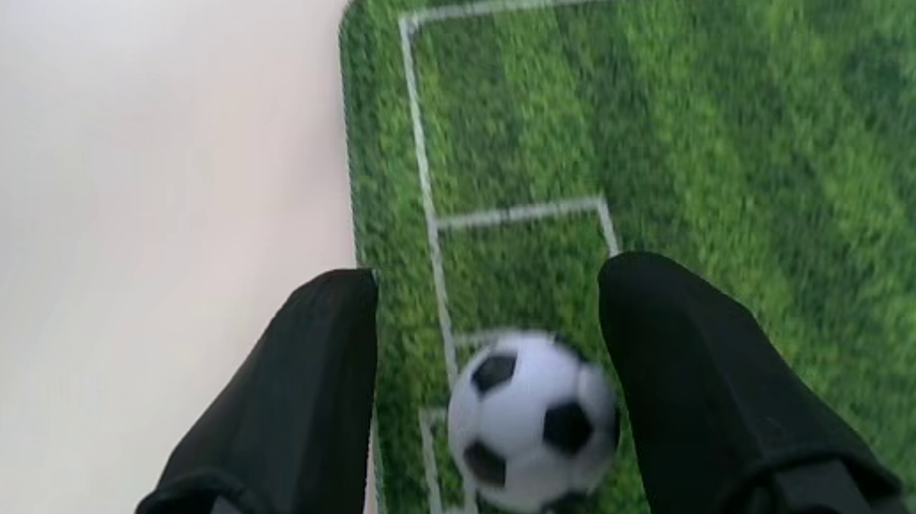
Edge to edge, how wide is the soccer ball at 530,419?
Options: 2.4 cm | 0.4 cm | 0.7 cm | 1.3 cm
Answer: 2.4 cm
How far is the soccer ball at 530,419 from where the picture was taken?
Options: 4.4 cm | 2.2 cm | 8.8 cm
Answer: 8.8 cm
